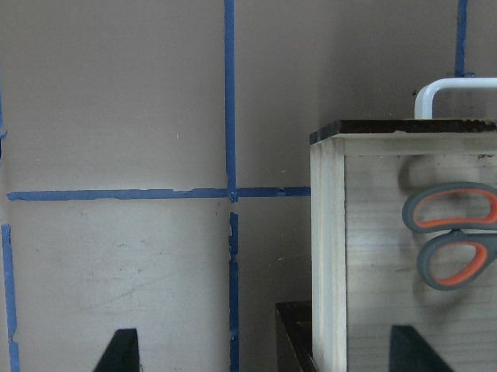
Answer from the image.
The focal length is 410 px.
Input: Say how far the tool tip is from the scissors near 453,243.
Output: 23.5 centimetres
